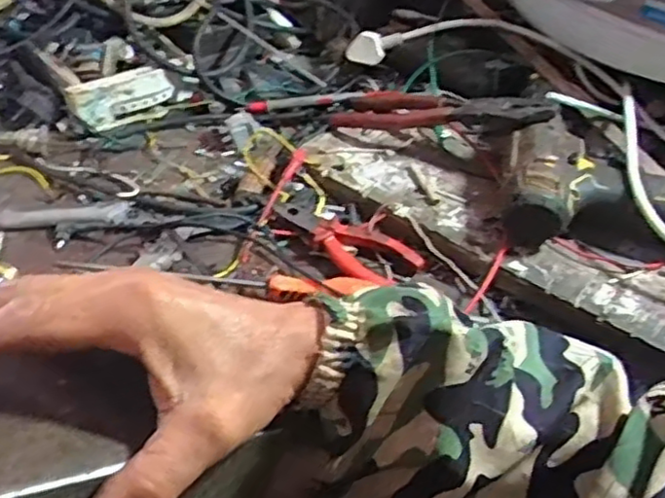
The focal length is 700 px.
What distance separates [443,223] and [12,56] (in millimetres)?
470

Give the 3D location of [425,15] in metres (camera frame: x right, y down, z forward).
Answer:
(0.107, -0.268, 0.801)

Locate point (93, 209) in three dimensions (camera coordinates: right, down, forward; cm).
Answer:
(-19.2, -3.2, 56.4)

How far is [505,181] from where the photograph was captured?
0.568 meters

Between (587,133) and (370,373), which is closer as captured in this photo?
(370,373)

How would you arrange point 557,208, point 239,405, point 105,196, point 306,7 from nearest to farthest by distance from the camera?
point 239,405
point 557,208
point 105,196
point 306,7

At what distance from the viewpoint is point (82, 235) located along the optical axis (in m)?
0.555

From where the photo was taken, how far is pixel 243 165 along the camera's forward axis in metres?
0.635

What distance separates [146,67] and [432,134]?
28.3cm

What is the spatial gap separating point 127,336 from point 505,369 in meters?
0.199

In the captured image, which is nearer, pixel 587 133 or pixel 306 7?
pixel 587 133

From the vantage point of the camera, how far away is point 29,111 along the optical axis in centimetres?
64.1

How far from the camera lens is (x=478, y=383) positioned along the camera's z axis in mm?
366

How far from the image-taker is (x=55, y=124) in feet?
2.154

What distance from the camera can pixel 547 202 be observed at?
0.521m

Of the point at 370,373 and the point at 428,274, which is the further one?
the point at 428,274

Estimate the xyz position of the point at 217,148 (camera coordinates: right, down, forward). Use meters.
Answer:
(-0.110, -0.096, 0.668)

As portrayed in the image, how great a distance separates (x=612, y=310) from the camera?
505 mm

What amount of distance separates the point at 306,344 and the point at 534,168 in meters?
0.291

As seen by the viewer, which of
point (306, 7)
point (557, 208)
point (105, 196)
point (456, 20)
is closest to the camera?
point (557, 208)

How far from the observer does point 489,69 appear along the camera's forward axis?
2.350ft

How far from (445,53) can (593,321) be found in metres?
0.342

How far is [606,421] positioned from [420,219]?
0.222m
